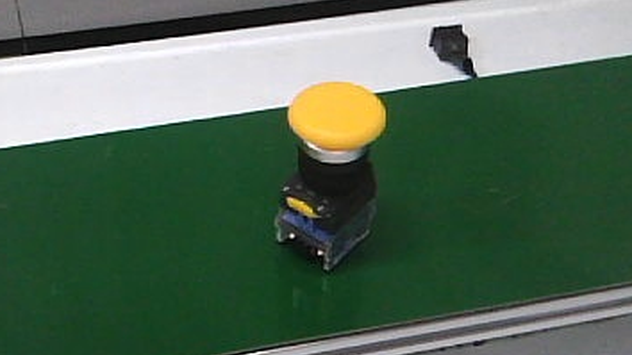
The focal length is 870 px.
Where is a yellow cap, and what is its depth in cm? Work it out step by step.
Pixel: (336, 116)
Edges: (288, 116), (384, 116)
Apparent span = 384 − 288 = 96 px
Real span ≈ 3.6 cm
Distance = focal length × real span / apparent span = 870 × 3.6 / 96 = 32.6 cm
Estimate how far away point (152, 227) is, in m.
0.40
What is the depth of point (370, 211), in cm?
37.0
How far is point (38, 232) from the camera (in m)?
0.40
